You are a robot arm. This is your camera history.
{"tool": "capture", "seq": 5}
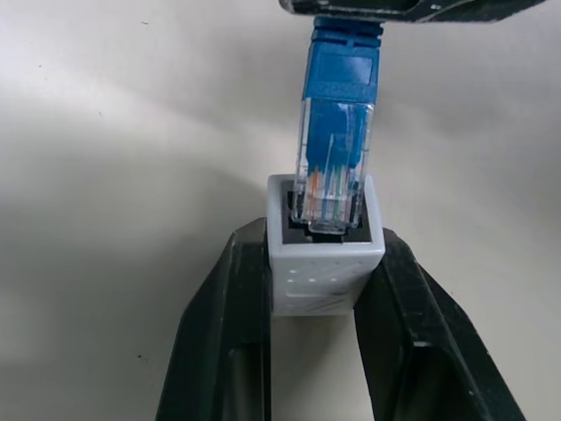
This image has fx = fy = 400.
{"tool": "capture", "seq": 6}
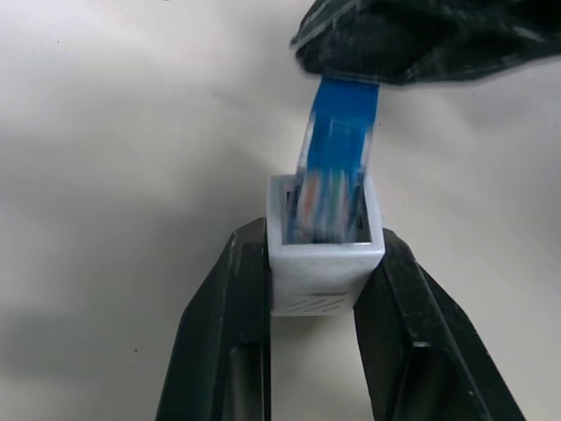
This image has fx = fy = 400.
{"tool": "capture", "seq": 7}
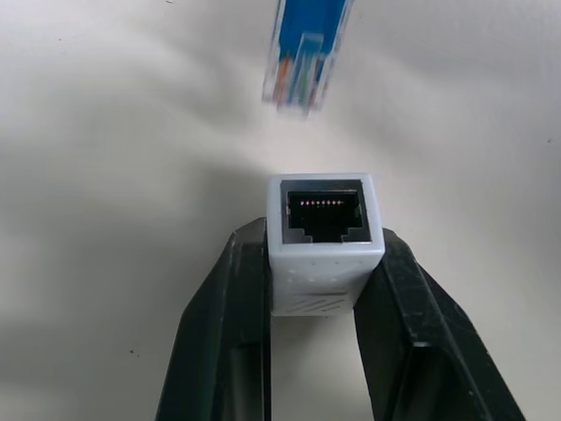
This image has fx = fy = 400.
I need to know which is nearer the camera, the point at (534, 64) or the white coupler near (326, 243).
white coupler near (326, 243)

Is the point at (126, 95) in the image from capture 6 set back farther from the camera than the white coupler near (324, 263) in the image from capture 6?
yes

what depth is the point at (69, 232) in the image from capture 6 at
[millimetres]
102

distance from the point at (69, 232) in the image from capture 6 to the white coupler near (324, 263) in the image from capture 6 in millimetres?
69

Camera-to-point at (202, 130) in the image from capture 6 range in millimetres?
115

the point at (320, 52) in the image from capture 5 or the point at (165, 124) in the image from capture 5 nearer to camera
point at (320, 52) in the image from capture 5

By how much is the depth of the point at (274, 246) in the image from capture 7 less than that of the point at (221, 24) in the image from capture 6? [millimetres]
52

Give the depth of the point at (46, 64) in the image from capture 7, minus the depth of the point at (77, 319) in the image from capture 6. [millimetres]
21

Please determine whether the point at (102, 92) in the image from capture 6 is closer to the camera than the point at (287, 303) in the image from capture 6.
no

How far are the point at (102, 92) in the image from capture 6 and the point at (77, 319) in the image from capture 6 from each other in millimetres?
65

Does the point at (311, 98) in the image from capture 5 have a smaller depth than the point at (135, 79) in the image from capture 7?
yes

